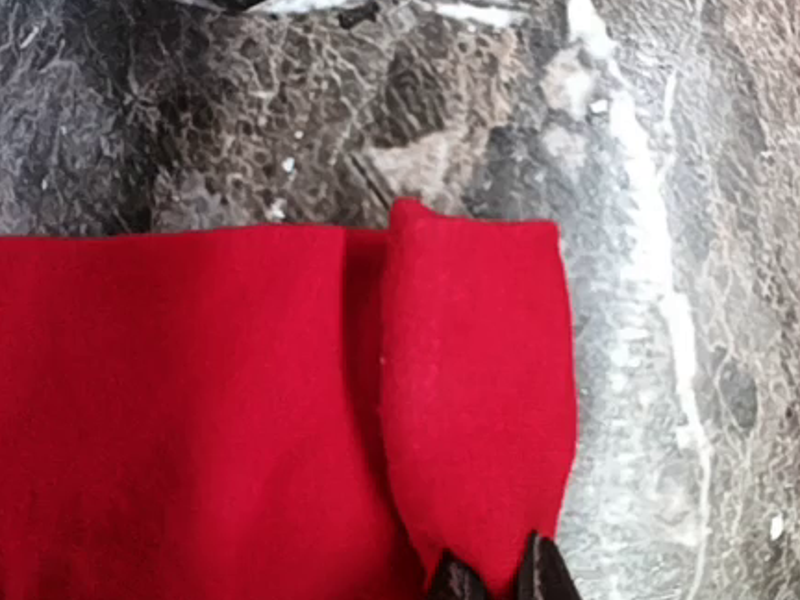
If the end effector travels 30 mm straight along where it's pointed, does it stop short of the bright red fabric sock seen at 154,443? no
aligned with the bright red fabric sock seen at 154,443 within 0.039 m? no
